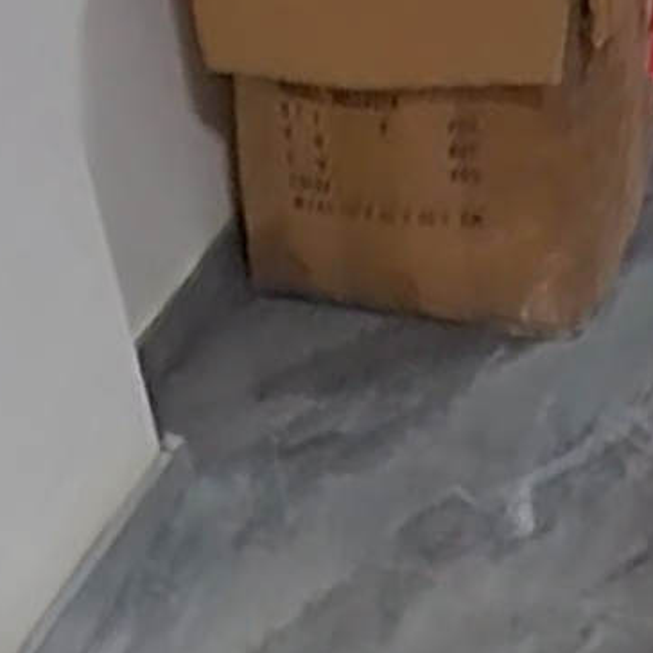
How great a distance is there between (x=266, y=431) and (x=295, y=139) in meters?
0.356

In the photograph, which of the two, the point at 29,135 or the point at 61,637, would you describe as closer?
the point at 61,637

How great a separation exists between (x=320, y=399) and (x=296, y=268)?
19.2 centimetres

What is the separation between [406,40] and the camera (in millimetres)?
1480

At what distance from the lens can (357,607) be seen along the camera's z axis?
146.8 centimetres

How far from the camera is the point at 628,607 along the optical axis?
1414 mm

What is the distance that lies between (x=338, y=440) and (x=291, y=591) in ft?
0.733

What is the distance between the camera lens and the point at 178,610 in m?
1.486

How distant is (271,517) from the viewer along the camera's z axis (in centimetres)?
157.8

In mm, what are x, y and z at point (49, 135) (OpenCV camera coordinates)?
(-324, -225, 1603)

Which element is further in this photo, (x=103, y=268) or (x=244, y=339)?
(x=244, y=339)

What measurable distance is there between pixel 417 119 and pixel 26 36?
47.0 centimetres

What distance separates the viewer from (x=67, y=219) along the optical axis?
158.1 centimetres

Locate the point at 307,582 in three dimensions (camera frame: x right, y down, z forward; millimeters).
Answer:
(-19, 278, 1500)

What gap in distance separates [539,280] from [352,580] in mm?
476

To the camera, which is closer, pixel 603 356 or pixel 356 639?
pixel 356 639

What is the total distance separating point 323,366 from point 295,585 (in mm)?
336

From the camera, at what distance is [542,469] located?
1588mm

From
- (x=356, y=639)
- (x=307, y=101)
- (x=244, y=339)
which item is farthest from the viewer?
(x=244, y=339)

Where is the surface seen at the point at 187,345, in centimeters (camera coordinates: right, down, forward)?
(-17.3, 2.3, 171.7)

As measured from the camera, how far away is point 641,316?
5.685 feet

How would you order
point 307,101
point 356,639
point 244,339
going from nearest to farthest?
point 356,639, point 307,101, point 244,339

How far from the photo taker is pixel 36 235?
1.607 metres
